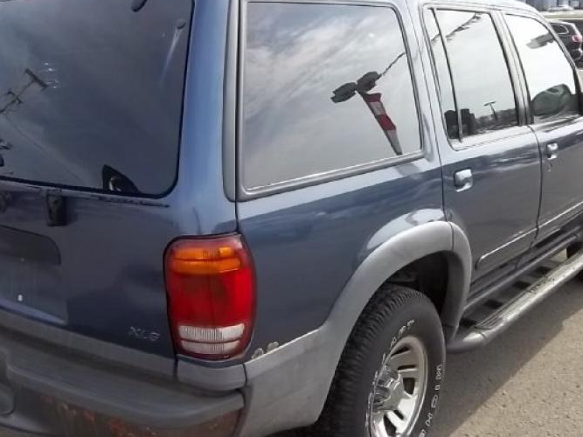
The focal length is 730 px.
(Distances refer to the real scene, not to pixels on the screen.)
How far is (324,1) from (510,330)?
2.70 meters

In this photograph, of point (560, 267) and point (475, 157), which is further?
point (560, 267)

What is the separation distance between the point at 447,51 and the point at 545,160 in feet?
3.30

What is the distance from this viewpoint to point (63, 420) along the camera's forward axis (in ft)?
7.42

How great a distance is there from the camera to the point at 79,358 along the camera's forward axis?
2352 millimetres

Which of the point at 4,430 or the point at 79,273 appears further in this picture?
the point at 4,430

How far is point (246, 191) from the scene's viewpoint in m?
2.20

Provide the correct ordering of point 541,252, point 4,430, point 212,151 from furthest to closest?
point 541,252
point 4,430
point 212,151

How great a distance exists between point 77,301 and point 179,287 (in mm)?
411

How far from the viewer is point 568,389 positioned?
3.79 m

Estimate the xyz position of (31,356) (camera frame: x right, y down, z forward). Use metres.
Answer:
(-0.86, 0.46, 2.38)

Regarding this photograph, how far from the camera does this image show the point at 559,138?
407cm

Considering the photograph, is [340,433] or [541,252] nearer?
[340,433]

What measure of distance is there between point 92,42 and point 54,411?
1.19 metres

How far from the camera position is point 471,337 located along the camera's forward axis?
11.1 ft

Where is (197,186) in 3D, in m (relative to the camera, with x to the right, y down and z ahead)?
(-0.27, -0.09, 2.11)

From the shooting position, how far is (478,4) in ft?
12.0

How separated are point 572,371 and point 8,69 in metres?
3.18

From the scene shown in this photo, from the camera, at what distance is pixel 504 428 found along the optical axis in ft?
11.2

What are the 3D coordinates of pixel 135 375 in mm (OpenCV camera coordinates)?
(-490, 492, 2262)

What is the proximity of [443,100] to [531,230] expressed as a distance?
3.73 feet

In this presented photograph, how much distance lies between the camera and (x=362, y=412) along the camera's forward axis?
2.66 metres

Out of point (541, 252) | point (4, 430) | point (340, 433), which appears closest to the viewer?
point (340, 433)
